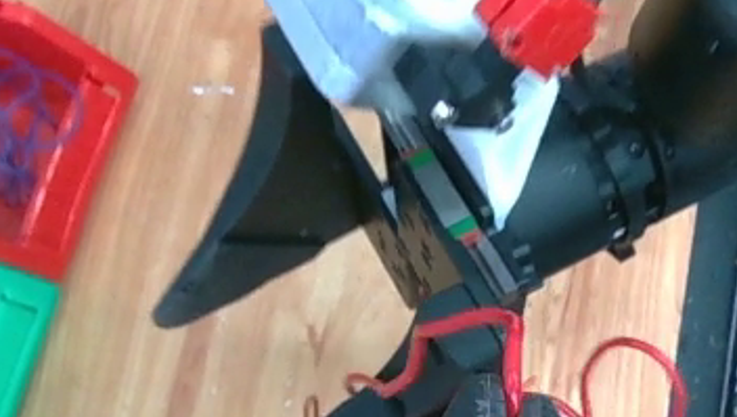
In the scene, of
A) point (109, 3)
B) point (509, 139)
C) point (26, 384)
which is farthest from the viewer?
point (109, 3)

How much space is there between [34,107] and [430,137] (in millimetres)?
363

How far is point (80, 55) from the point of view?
19.63 inches

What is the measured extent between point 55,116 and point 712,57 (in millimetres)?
413

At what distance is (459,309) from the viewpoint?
22.2 centimetres

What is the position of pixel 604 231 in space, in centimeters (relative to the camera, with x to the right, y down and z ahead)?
(7.1, 0.7, 26.8)

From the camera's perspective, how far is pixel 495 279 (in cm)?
22.7

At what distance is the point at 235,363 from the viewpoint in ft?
1.67

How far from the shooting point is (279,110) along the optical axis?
272mm

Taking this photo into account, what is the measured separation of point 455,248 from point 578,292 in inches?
11.95

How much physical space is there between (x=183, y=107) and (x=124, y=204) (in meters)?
0.07

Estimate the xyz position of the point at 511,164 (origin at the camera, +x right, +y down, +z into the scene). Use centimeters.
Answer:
(3.7, -1.1, 23.1)

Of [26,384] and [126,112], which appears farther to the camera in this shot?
[126,112]

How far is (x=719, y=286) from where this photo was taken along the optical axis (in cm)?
51.4

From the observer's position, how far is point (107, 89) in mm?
512

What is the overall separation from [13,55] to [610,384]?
365 millimetres

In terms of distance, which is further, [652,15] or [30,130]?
[30,130]

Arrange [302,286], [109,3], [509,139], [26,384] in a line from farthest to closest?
[109,3], [302,286], [26,384], [509,139]

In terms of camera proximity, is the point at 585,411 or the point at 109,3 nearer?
the point at 585,411

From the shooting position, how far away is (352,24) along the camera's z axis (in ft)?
0.62

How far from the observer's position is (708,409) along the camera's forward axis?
1.621ft

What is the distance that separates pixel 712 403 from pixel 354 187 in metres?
0.30

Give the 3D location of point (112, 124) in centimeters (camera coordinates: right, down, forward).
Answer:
(-13.4, -4.3, 51.5)
